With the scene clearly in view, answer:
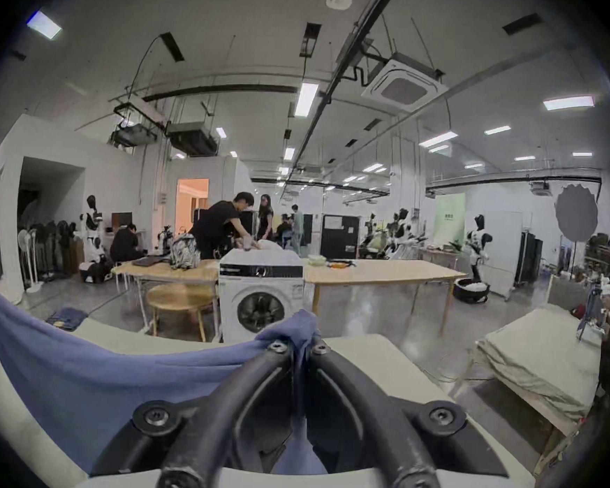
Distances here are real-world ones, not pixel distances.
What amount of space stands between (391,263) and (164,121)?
6377 millimetres

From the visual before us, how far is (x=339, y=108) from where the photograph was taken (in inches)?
231.76

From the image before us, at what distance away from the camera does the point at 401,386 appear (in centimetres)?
56.7

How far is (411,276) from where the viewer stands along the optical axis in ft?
5.115

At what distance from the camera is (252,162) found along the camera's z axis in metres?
9.262

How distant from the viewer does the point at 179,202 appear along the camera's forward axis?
220.18 inches

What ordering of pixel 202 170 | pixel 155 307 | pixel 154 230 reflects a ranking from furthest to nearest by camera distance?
1. pixel 202 170
2. pixel 154 230
3. pixel 155 307

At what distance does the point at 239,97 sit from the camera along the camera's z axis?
5171mm

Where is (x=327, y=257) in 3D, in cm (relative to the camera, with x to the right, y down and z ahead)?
(40.8, 24.3, 353.5)

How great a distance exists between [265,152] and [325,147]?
282.5cm

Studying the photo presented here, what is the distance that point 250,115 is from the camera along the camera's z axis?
21.243ft

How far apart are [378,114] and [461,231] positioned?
16.280 feet

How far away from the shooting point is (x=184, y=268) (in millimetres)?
1374

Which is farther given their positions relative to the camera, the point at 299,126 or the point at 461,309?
the point at 299,126

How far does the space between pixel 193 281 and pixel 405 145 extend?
7.156 meters

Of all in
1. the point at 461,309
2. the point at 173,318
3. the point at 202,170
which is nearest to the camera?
the point at 173,318

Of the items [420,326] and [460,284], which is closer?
[420,326]

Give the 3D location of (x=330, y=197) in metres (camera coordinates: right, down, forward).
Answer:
(1.047, -1.891, 7.846)

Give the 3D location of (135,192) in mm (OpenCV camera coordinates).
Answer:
(-5018, -1569, 4347)

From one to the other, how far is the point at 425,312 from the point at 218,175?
248.48 inches

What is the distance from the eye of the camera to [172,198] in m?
5.328

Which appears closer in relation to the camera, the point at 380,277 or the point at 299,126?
the point at 380,277

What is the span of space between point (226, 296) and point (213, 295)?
0.358m
